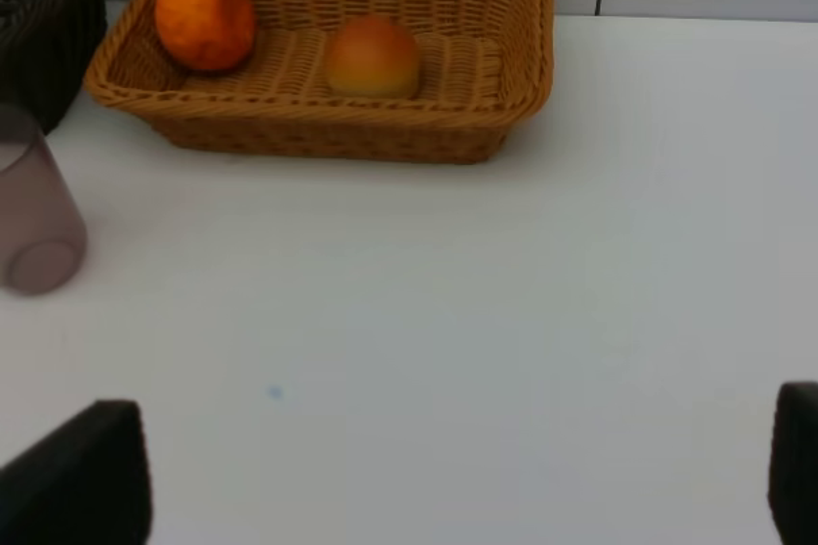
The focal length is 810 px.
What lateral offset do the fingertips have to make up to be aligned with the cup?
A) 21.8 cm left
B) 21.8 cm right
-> A
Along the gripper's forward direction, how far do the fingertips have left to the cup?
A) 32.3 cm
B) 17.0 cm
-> A
